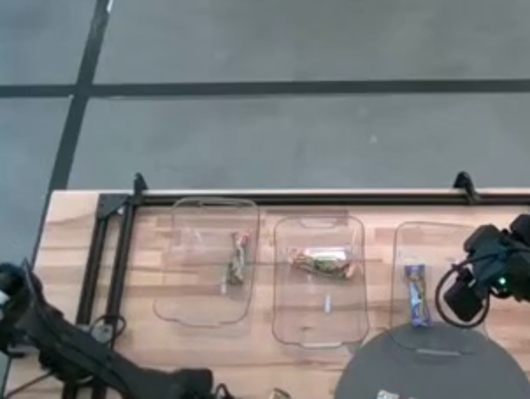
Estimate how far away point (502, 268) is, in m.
0.715
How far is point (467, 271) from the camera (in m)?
0.867
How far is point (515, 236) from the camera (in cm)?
85.9
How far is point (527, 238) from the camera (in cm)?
85.3
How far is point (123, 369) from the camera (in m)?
0.702
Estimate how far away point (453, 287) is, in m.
0.850
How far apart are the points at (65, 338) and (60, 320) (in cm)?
2.2
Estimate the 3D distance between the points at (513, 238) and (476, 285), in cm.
9.2
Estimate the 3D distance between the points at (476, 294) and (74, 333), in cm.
56.0
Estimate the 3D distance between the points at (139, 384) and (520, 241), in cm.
59.2
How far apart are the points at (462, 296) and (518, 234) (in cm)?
12.9
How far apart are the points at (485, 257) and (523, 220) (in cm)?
15.2
